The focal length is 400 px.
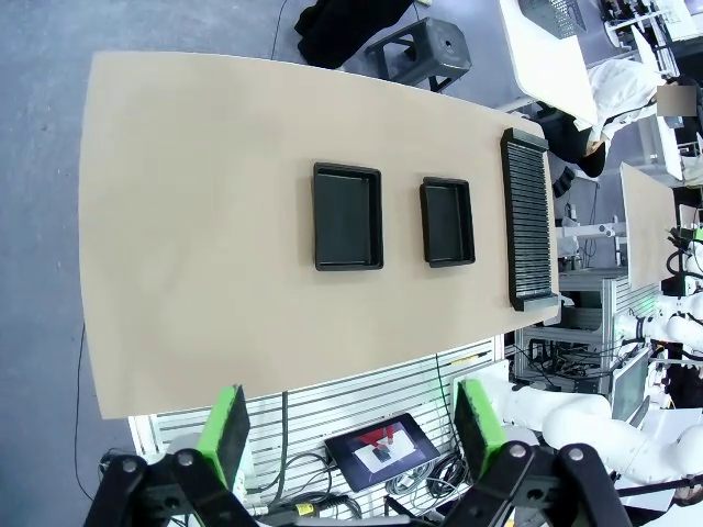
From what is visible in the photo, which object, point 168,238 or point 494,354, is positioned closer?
point 168,238

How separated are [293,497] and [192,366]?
0.450 m

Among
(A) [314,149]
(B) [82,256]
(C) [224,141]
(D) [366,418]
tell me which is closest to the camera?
(B) [82,256]

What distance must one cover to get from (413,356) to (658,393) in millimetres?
2495

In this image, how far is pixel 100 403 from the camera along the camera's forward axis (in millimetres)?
502

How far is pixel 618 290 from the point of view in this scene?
1753mm

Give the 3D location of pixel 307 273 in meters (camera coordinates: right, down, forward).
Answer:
(-0.079, 0.009, 0.688)

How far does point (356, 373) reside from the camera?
740mm

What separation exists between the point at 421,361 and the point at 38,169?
1.468 meters

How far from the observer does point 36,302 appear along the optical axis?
1100 mm

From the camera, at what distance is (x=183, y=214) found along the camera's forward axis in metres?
0.578

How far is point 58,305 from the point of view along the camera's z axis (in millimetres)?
1145

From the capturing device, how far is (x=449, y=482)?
3.404ft

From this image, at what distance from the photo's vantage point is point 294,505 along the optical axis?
0.777 m

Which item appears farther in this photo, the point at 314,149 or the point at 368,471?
the point at 368,471

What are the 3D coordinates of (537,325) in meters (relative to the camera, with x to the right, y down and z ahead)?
(1.107, 0.339, 2.170)

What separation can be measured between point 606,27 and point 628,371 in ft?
16.734

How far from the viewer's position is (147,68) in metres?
0.534

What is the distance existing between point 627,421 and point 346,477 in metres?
1.954

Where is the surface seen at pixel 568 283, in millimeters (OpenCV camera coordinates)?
(1241, 86, 2038)

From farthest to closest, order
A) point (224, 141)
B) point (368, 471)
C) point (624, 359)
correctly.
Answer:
1. point (624, 359)
2. point (368, 471)
3. point (224, 141)

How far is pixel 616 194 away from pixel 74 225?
14.701 feet

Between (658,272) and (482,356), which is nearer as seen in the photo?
(482,356)
